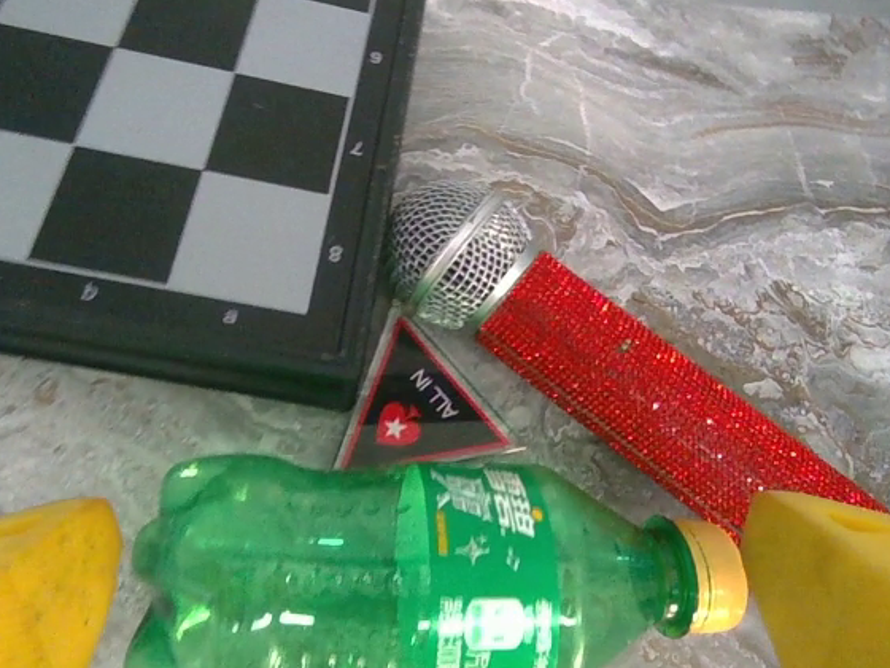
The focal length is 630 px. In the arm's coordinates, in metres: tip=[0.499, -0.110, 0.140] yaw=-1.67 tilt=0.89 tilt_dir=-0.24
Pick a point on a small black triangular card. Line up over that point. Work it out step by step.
Small black triangular card: pixel (417, 414)
Spot straight below the gripper: (384, 550)
Offset right in the image ≈ 0.016 m
Offset up in the image ≈ 0.046 m
Image right, in the arm's axes = (cos(yaw), sin(yaw)) = (cos(-1.67), sin(-1.67)) = (-0.099, -0.995)
Image up, in the arm's axes = (-sin(yaw), cos(yaw)) = (0.995, -0.099)
Move = offset right × image right + offset up × image up = 0.016 × (-0.099, -0.995) + 0.046 × (0.995, -0.099) = (0.044, -0.020) m
New position = tip + move = (0.499, -0.110) + (0.044, -0.020) = (0.543, -0.130) m
Distance to move = √(0.044² + (-0.020)²) = 0.048 m
Already lined up (within 0.02 m)? 0.048 ≥ 0.02, so no
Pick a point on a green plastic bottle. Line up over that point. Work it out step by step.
Green plastic bottle: pixel (428, 570)
Spot straight below the gripper: (384, 550)
Offset right in the image ≈ 0.009 m
Offset up in the image ≈ -0.004 m
Image right, in the arm's axes = (cos(yaw), sin(yaw)) = (cos(-1.67), sin(-1.67)) = (-0.099, -0.995)
Image up, in the arm's axes = (-sin(yaw), cos(yaw)) = (0.995, -0.099)
Move = offset right × image right + offset up × image up = 0.009 × (-0.099, -0.995) + (-0.004) × (0.995, -0.099) = (-0.005, -0.009) m
New position = tip + move = (0.499, -0.110) + (-0.005, -0.009) = (0.494, -0.119) m
Distance to move = √((-0.005)² + (-0.009)²) = 0.010 m
Already lined up (within 0.02 m)? 0.010 < 0.02, so yes
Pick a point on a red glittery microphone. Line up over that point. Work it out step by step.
Red glittery microphone: pixel (469, 267)
Spot straight below the gripper: (384, 550)
Offset right in the image ≈ 0.025 m
Offset up in the image ≈ 0.081 m
Image right, in the arm's axes = (cos(yaw), sin(yaw)) = (cos(-1.67), sin(-1.67)) = (-0.099, -0.995)
Image up, in the arm's axes = (-sin(yaw), cos(yaw)) = (0.995, -0.099)
Move = offset right × image right + offset up × image up = 0.025 × (-0.099, -0.995) + 0.081 × (0.995, -0.099) = (0.078, -0.033) m
New position = tip + move = (0.499, -0.110) + (0.078, -0.033) = (0.577, -0.143) m
Distance to move = √(0.078² + (-0.033)²) = 0.085 m
Already lined up (within 0.02 m)? 0.085 ≥ 0.02, so no
